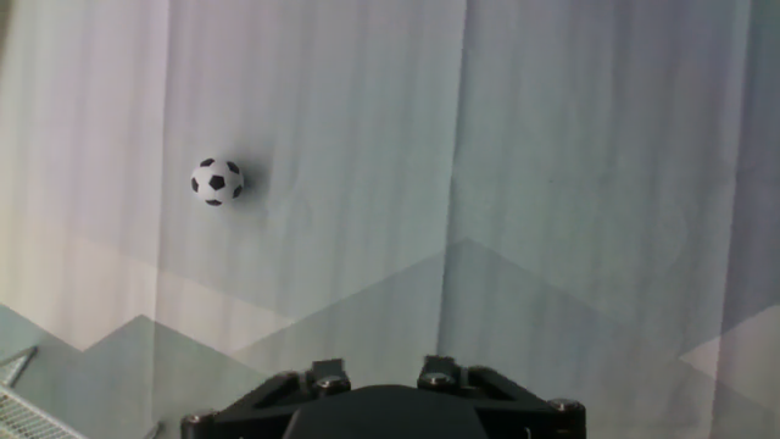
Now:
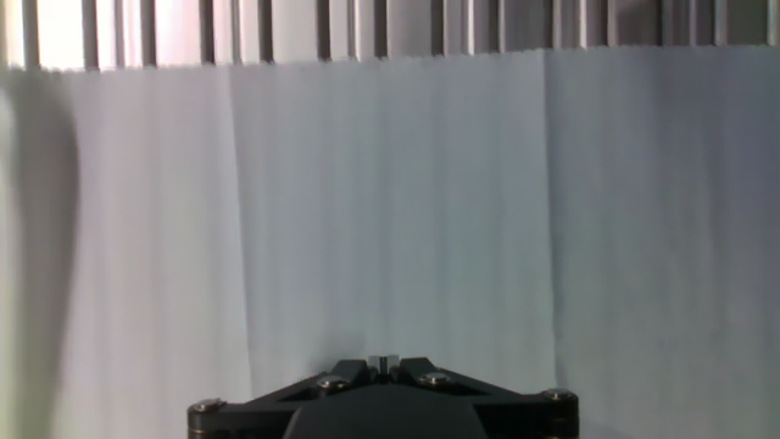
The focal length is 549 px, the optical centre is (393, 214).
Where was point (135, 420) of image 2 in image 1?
[50, 191]
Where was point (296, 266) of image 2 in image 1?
[219, 65]
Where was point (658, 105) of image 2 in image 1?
out of view
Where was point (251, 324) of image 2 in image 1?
[170, 115]
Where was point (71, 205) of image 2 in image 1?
out of view
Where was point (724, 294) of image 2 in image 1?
[616, 143]
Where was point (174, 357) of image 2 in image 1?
[93, 136]
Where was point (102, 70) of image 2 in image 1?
out of view
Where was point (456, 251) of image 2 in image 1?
[372, 71]
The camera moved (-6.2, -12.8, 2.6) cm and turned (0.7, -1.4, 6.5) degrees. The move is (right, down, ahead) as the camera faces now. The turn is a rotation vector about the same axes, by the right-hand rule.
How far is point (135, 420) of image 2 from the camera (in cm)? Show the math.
Match in image 1: (50, 191)
Lens distortion: small
With the camera's turn undone = (50, 191) rotated by (-0.7, 1.4, -6.5) degrees = (68, 236)
Shift in y = 236 - 420 = -184 px
Pixels from centre = 236 - 214 = 22 px
Depth = (focal length × move down - pixels from centre × move ahead) / shift = (549 × (-12.8) - 22 × 2.6) / (-184) = (-7027.2 - 57.2) / (-184) = -7084.4 / (-184) = 38.5 cm
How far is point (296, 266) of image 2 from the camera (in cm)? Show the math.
Match in image 1: (219, 65)
Lens distortion: small
With the camera's turn undone = (219, 65) rotated by (-0.7, 1.4, -6.5) degrees = (219, 93)
Shift in y = 93 - 266 = -173 px
Pixels from centre = 93 - 214 = -121 px
Depth = (focal length × move down - pixels from centre × move ahead) / shift = (549 × (-12.8) - (-121) × 2.6) / (-173) = (-7027.2 - (-314.6)) / (-173) = -6712.6 / (-173) = 38.8 cm
